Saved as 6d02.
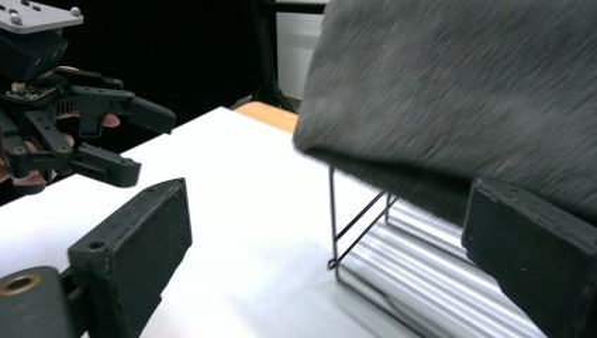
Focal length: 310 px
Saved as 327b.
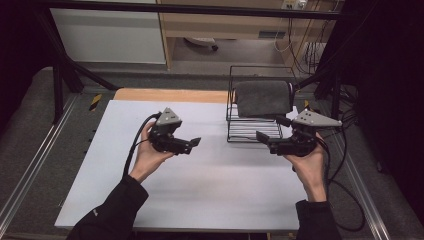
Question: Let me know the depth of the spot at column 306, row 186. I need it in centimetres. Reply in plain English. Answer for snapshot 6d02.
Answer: 47.1 cm.

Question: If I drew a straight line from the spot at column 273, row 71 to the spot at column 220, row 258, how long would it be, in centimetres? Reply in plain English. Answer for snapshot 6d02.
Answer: It comes to 145.0 cm.

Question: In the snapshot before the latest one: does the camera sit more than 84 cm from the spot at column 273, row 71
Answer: Yes

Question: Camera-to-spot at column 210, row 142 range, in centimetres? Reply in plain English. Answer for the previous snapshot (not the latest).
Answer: 61.0 cm from the camera.

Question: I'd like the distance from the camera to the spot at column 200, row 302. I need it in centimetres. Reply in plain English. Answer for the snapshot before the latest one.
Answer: The camera is 32.9 cm from the spot at column 200, row 302.

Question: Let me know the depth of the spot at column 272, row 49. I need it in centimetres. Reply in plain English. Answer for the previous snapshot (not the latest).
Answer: The camera is 163.7 cm from the spot at column 272, row 49.

